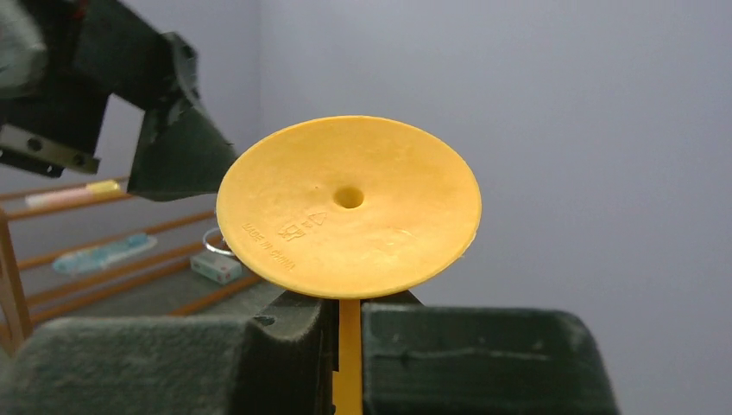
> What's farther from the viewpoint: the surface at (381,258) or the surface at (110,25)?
surface at (110,25)
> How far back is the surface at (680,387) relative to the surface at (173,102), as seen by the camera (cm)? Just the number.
35.6
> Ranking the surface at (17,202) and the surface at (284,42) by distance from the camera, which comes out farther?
surface at (284,42)
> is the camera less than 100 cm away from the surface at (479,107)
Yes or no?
yes
